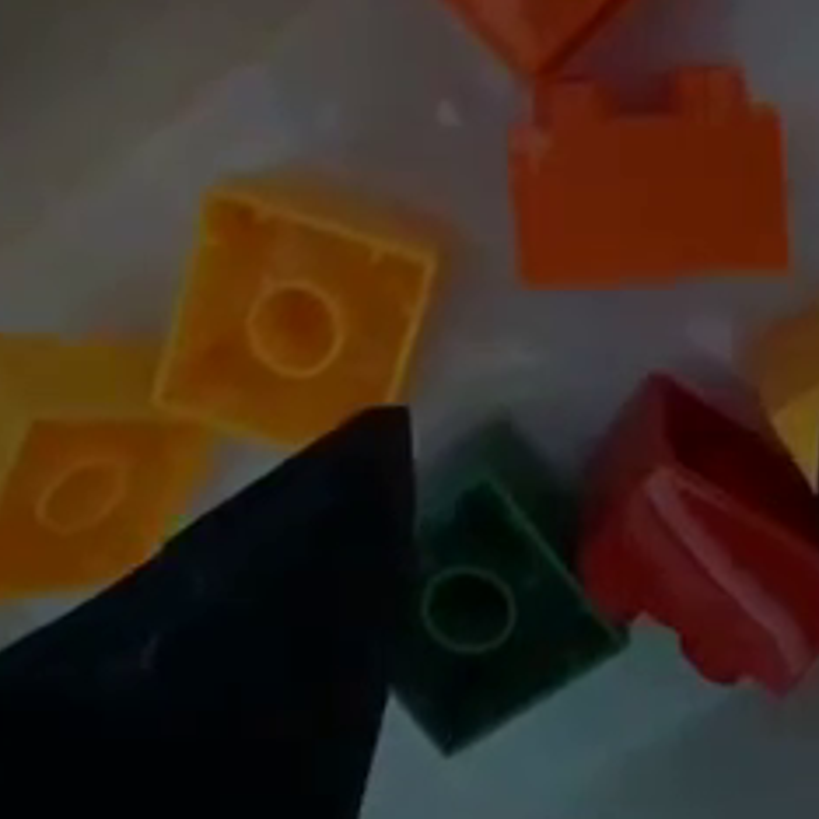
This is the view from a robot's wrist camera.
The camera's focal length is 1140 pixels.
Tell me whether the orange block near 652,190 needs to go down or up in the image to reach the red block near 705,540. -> down
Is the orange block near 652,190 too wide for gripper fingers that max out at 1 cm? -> Yes
